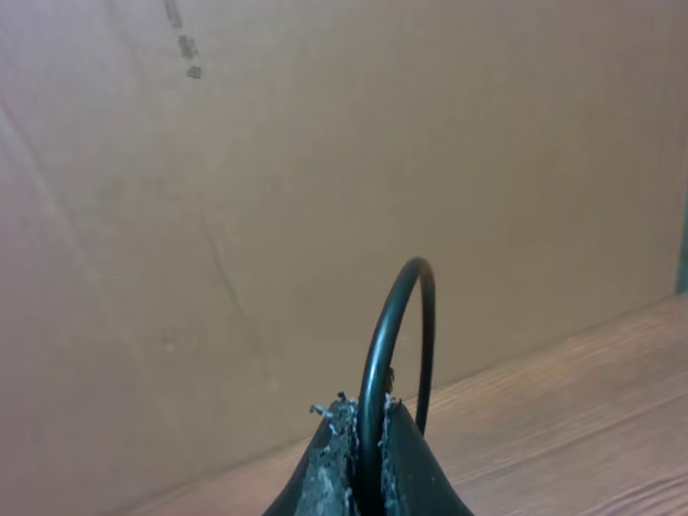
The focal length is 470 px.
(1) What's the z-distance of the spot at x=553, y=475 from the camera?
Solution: 20.8 in
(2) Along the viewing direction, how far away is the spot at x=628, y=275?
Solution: 27.7 in
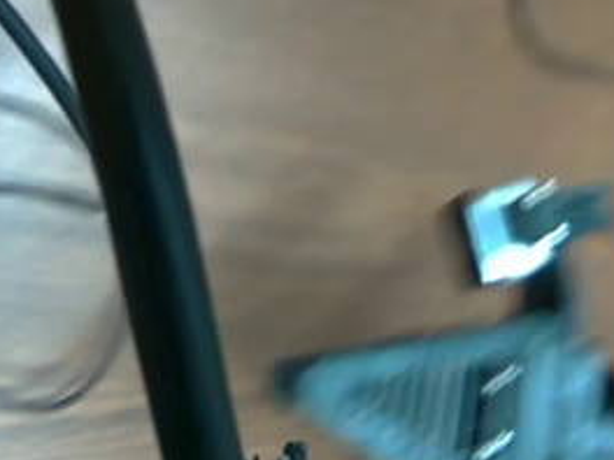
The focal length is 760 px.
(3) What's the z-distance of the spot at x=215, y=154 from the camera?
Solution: 18.6 in
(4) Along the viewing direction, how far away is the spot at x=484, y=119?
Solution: 23.2 in
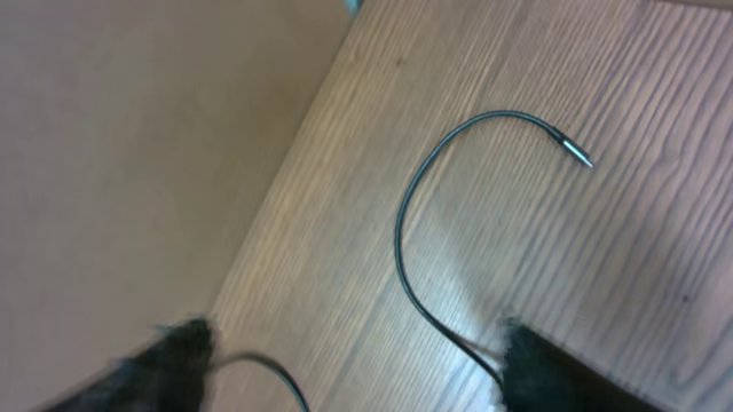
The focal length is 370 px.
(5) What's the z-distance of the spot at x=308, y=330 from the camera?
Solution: 14.1 in
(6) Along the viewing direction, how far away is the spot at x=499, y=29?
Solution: 13.1 in
